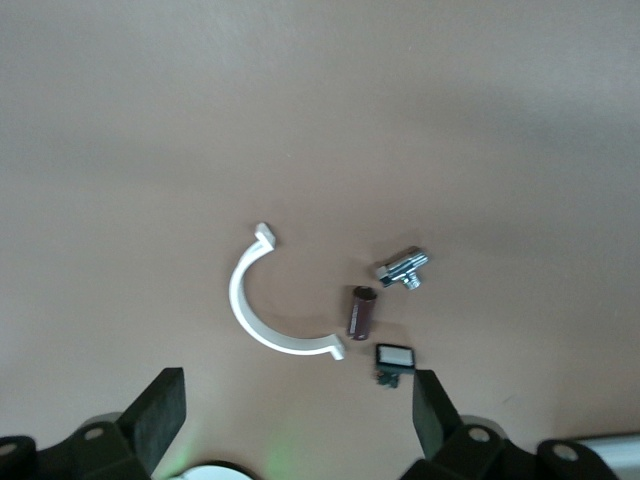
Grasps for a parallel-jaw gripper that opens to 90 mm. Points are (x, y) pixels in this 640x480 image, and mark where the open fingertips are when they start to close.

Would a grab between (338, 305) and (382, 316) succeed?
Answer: Yes

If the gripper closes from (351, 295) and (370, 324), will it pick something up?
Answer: No

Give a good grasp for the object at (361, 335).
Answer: [[341, 307], [380, 312]]

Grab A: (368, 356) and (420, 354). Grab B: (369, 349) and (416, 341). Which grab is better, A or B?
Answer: A

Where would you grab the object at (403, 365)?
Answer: [[361, 348], [427, 357]]

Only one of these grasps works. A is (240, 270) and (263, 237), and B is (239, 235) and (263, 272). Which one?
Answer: B

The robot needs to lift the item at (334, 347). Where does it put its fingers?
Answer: [[225, 300], [258, 303]]

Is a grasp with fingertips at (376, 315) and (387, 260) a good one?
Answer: No

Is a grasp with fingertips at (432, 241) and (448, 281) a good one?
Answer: No

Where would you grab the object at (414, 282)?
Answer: [[395, 250], [414, 291]]

